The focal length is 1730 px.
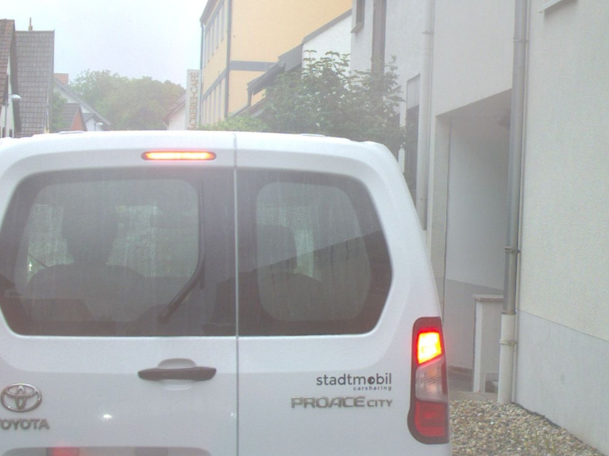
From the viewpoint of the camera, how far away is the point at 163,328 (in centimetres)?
553

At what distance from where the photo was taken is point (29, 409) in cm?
542

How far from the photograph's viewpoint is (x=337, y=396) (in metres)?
5.50

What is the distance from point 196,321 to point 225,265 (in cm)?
20

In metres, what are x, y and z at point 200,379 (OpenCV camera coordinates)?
(-0.33, 0.48, 5.49)

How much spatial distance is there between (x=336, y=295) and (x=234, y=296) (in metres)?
0.33

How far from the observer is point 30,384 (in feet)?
17.9

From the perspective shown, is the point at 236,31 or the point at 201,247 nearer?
the point at 201,247

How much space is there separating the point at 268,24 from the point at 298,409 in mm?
49271

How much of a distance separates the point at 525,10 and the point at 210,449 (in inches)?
385

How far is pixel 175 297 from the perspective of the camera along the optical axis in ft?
18.1

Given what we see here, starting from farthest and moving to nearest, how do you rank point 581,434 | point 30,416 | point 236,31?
point 236,31, point 581,434, point 30,416

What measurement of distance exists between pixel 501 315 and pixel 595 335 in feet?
13.6

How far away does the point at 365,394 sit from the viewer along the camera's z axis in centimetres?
552

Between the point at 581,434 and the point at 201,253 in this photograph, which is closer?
the point at 201,253

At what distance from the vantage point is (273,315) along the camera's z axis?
18.1 ft

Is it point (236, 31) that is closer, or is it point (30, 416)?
point (30, 416)

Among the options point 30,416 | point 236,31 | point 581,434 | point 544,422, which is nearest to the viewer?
point 30,416

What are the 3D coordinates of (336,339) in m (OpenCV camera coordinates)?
(0.10, 0.35, 5.54)

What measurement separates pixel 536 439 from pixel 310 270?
632 centimetres

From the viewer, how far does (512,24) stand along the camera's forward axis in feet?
50.8

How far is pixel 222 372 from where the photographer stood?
548 centimetres

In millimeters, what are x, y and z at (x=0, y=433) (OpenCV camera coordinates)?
(-949, 640, 5447)
